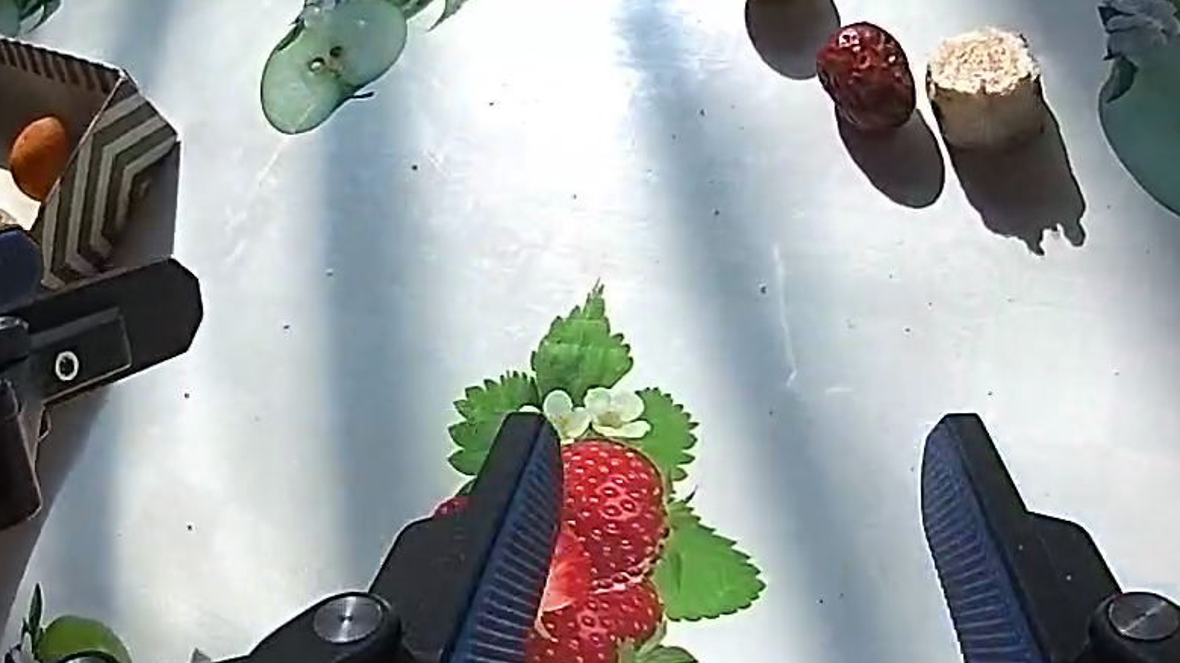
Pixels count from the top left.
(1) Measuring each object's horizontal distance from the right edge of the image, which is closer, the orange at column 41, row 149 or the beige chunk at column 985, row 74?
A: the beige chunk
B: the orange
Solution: A
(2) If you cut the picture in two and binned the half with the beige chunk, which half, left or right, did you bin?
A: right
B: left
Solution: A
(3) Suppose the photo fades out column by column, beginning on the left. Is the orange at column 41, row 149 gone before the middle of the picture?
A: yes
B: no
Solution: A
